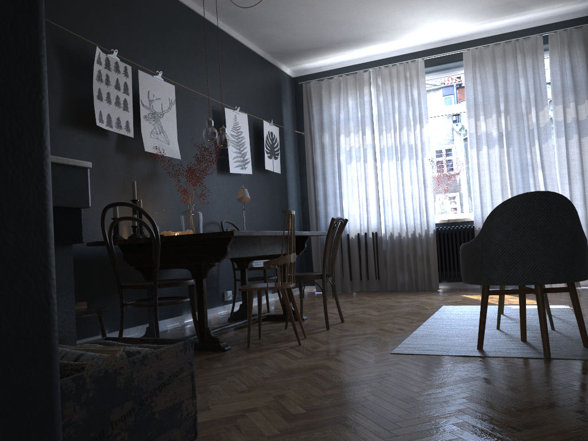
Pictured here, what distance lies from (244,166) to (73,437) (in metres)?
4.34

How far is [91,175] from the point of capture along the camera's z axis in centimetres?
359

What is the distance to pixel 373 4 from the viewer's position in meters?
5.12

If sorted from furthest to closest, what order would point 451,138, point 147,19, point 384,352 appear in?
point 451,138 → point 147,19 → point 384,352

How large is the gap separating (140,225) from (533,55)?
460 cm

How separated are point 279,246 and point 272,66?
130 inches

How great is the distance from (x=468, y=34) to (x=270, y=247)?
3.97m

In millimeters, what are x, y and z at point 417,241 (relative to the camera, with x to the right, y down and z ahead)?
(1471, 153, 6081)

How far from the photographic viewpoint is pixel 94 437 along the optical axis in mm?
1283

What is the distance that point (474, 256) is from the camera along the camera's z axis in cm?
268

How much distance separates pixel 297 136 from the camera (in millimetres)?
6982

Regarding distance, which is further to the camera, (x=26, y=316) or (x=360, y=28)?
(x=360, y=28)

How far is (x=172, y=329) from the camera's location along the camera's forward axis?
13.6ft

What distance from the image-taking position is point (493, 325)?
341 cm

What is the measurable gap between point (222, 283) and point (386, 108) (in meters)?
2.99

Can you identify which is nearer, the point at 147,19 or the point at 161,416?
the point at 161,416

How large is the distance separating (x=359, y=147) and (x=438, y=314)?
2.97m

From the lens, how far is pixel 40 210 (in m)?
1.10

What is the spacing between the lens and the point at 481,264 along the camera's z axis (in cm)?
264

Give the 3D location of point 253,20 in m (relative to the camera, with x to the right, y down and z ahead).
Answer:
(-0.42, -2.17, 5.33)

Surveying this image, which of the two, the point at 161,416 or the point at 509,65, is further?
the point at 509,65

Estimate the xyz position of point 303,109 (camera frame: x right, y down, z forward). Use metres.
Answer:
(0.13, -1.63, 6.95)

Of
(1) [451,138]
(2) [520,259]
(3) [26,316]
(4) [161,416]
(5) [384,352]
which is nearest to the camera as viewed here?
(3) [26,316]
